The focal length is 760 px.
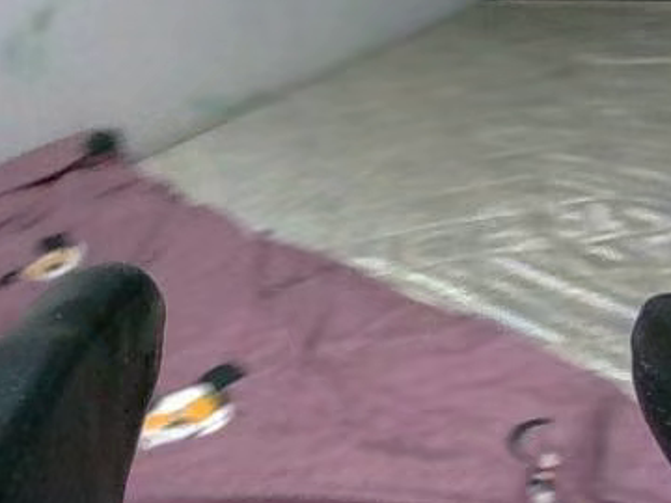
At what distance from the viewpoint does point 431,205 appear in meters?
0.994

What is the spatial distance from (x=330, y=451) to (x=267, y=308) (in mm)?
245

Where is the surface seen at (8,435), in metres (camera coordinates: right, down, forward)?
(-0.027, 0.015, 0.063)

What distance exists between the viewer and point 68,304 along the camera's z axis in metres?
0.084

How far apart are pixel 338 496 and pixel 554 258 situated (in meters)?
0.383

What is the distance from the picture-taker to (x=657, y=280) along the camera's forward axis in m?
0.739

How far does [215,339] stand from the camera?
80.6cm

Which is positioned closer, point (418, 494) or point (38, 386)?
point (38, 386)

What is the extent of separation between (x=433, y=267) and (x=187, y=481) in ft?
1.219

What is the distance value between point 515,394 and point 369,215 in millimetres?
449

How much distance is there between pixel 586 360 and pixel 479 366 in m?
0.099

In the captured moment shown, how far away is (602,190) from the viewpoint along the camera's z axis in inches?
36.18

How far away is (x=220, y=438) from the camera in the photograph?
0.666 meters

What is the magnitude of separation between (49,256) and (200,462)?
538 millimetres

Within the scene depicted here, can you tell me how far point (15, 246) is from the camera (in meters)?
1.124

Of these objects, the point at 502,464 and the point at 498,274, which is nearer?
the point at 502,464

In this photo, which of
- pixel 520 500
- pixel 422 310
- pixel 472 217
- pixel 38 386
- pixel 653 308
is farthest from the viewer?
pixel 472 217

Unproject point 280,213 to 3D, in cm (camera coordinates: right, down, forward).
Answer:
(-7.8, -5.4, 109.2)

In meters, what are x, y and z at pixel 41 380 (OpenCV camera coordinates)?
(-0.027, 0.012, 0.070)

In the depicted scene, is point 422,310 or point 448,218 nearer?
point 422,310

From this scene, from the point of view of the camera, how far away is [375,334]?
29.10 inches

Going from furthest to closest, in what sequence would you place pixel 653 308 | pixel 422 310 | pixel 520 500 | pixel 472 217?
1. pixel 472 217
2. pixel 422 310
3. pixel 520 500
4. pixel 653 308

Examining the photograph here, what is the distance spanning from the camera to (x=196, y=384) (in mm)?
746
